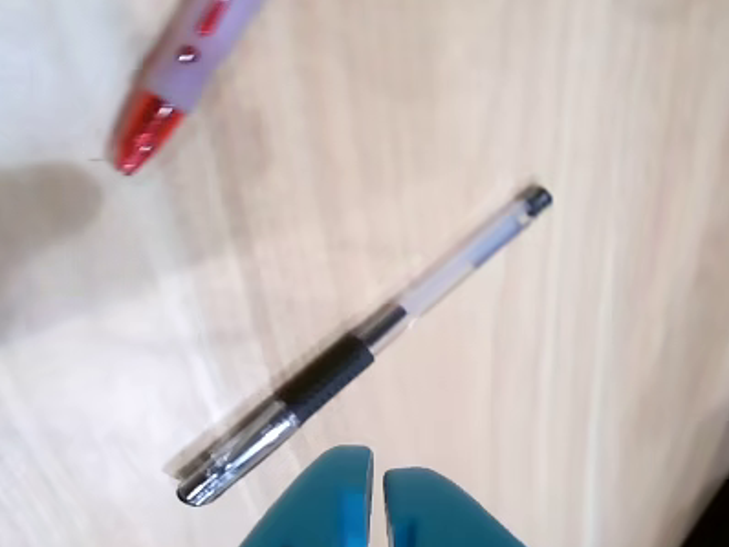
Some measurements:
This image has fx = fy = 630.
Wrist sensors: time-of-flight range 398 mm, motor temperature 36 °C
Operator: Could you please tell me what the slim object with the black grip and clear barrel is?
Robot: It is a pen.
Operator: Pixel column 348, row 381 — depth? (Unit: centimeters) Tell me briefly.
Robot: Estimated at 19.7 cm.
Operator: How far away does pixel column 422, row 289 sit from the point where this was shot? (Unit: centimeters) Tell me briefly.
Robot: About 21.4 cm from the camera.
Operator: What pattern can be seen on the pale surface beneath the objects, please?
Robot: Light wood grain
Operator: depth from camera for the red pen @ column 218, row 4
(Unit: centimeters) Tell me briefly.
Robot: 13.3 cm from the camera.
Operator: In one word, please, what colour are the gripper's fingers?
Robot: Teal
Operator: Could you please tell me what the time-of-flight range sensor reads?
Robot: The time-of-flight range sensor reads 398 mm.
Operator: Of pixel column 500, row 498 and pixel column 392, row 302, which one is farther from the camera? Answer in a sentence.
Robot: It's pixel column 500, row 498.
